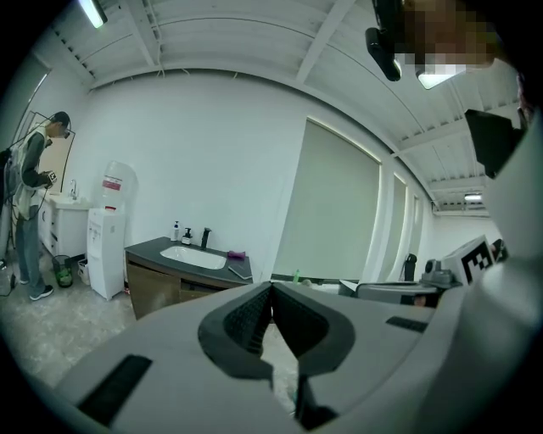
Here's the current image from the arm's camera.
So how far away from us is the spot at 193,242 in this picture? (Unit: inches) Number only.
41.3

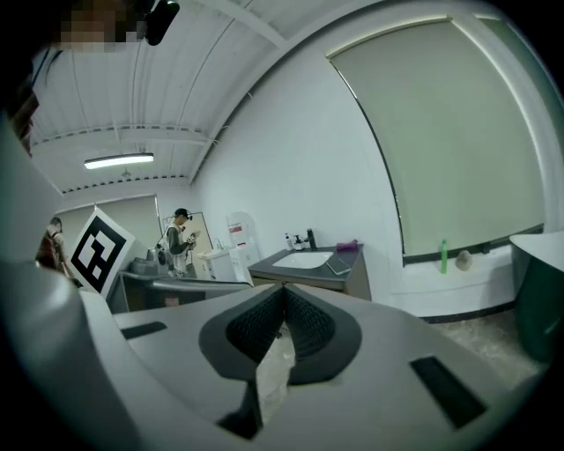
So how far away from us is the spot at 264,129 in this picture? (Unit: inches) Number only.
51.9

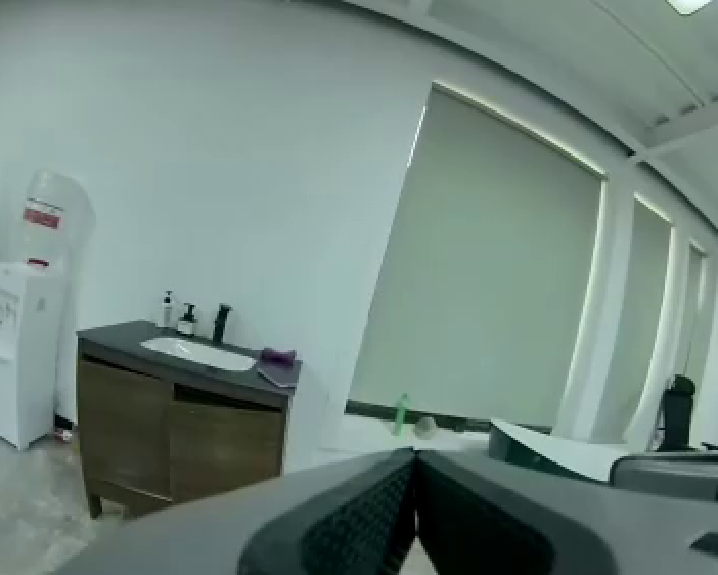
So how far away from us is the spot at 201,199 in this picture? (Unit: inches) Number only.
57.6

